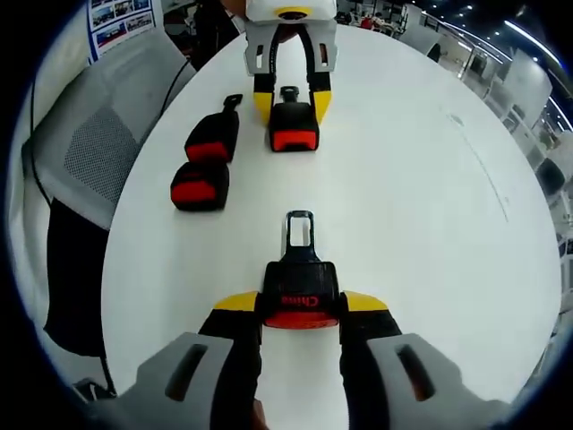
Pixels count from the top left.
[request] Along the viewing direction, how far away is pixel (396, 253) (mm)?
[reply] 147 mm
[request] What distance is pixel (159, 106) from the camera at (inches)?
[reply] 11.0 in
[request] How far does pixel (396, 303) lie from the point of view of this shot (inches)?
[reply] 5.0 in
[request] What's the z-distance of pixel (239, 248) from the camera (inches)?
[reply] 5.8 in
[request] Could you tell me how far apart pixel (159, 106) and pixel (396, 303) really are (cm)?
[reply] 49.6 cm
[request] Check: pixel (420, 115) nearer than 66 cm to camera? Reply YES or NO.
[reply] YES
